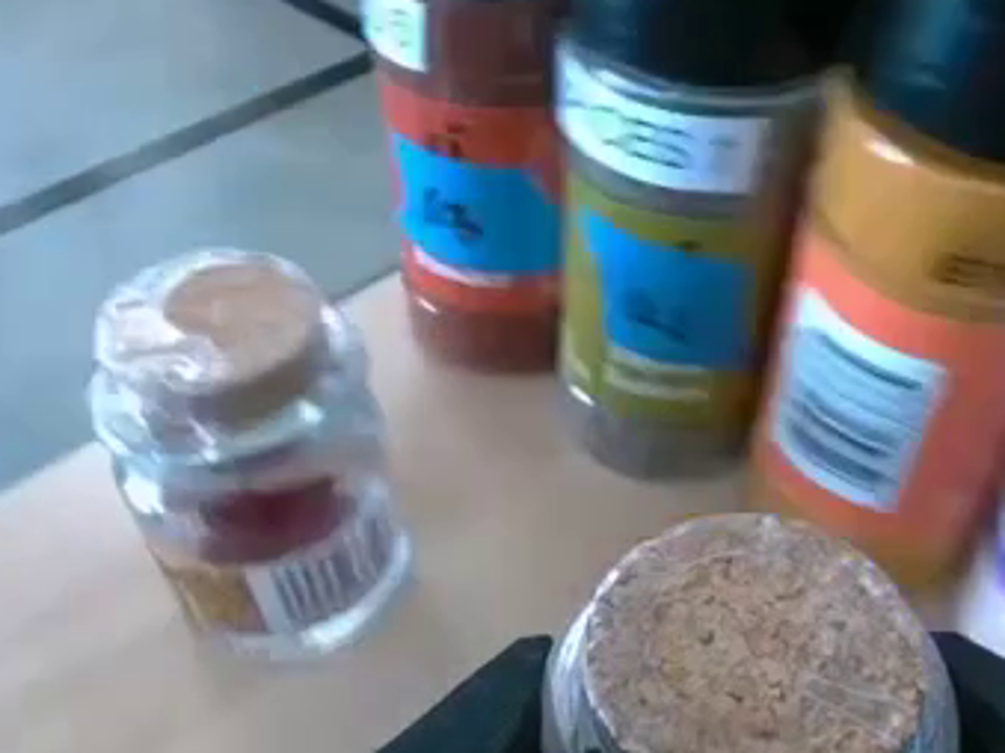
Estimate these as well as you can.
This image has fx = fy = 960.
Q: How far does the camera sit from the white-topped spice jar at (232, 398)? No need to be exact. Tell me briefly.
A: 127 mm from the camera.
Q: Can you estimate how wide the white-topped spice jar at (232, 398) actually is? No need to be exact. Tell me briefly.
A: Approximately 38 mm.
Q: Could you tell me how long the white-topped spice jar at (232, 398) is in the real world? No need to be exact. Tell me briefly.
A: It's 68 mm long.
